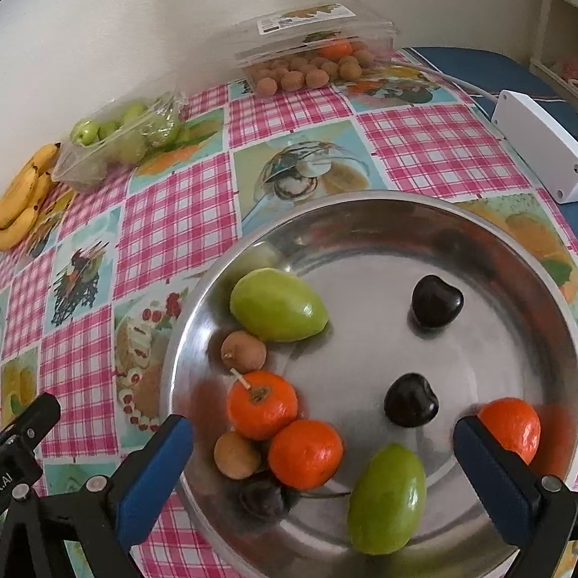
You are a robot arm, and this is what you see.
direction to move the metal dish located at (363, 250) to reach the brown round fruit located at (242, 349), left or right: left
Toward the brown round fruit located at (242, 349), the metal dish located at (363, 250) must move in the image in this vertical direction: down.
